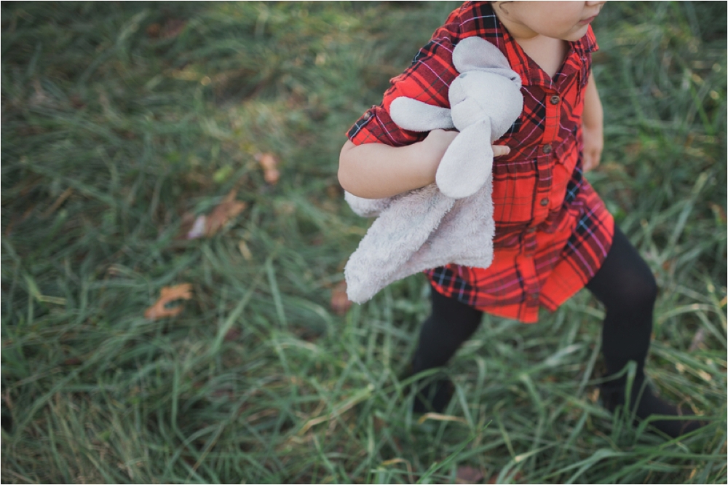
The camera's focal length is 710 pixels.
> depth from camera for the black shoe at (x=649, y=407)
943mm
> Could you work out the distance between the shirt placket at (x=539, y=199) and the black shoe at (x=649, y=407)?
379mm
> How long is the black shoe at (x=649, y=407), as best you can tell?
140mm
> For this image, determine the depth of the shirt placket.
751mm
